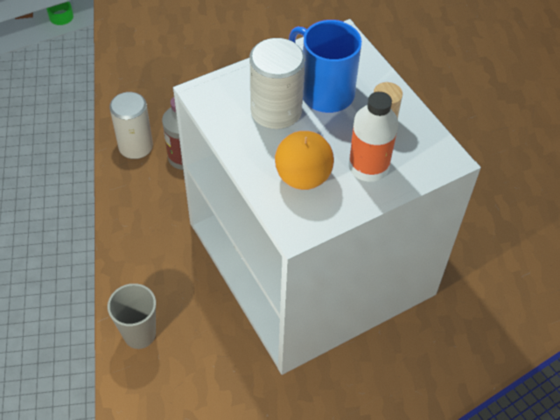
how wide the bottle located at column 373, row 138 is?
Approximately 5 centimetres
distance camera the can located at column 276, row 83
Approximately 109 centimetres
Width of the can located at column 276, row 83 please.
Approximately 7 centimetres
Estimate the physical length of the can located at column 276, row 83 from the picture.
Approximately 12 centimetres
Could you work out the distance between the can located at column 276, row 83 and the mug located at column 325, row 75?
Approximately 8 centimetres
